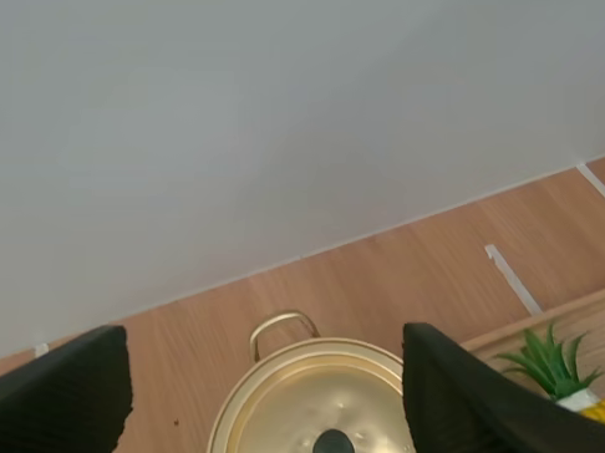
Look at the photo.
Work out how far pixel (438,415) is from the camera's viewpoint. Give it in mm. A rough figure will do. 89 mm.
From where the camera is, is pixel (603,386) the more distant one compared to pixel (93,100)? Write 1 for yes and 0 for no. 1
Can you measure pixel (274,54) to pixel (603,386) (mm)? A rough figure will do. 382 mm.
